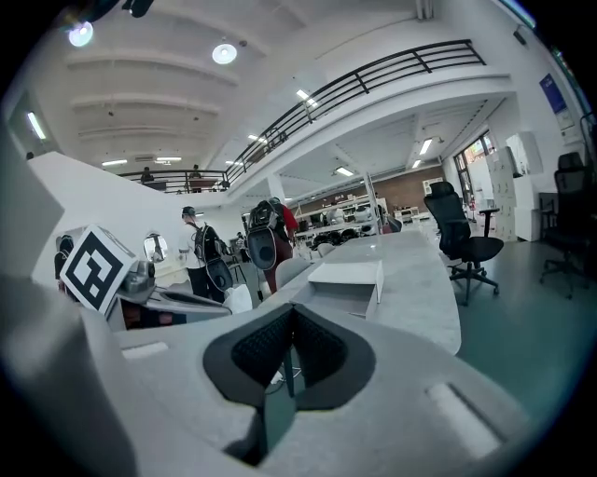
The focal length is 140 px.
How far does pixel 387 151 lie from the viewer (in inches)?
131.80

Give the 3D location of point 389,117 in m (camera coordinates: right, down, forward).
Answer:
(1.503, -1.948, 1.659)

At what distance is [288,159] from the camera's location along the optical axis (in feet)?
9.60

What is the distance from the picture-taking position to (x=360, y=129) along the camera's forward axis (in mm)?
2034

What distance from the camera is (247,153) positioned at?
169.59 inches

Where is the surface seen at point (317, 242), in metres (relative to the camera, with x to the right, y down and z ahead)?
(0.432, 0.147, 3.073)

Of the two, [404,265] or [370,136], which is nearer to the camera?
[404,265]

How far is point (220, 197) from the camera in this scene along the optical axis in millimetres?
4813

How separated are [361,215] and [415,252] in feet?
6.11

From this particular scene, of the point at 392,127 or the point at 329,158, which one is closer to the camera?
the point at 392,127

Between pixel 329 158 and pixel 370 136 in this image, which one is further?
pixel 329 158

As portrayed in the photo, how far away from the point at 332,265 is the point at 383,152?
4513mm

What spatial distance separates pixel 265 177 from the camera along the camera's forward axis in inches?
138.29

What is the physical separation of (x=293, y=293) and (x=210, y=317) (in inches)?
18.31

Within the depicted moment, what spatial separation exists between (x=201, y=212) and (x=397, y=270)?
613.6cm

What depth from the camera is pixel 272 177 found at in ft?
11.05

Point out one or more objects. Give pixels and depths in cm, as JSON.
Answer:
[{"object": "box", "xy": [345, 277], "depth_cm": 44.0}]

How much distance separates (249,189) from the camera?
412.8 centimetres
